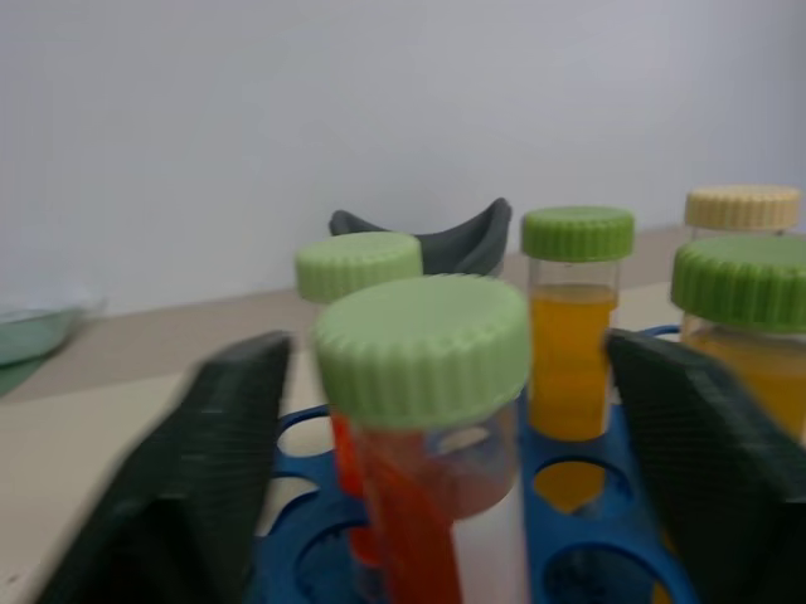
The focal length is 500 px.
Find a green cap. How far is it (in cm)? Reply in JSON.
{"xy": [421, 352], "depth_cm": 6.6}
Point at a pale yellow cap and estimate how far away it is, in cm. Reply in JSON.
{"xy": [734, 206], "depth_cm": 16.7}
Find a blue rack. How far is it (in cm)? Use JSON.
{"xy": [306, 553], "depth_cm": 13.1}
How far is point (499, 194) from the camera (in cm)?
60.2
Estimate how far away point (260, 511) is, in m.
0.076
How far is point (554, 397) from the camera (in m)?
0.167
